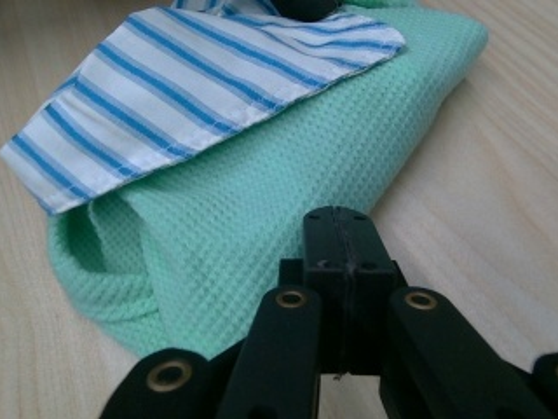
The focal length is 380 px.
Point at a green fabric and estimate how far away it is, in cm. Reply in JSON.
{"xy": [166, 252], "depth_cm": 10.7}
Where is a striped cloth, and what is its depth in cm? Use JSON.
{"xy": [192, 74], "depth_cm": 11.7}
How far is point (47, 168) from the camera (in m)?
0.12
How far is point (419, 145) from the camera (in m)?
0.14
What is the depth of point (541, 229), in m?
0.12
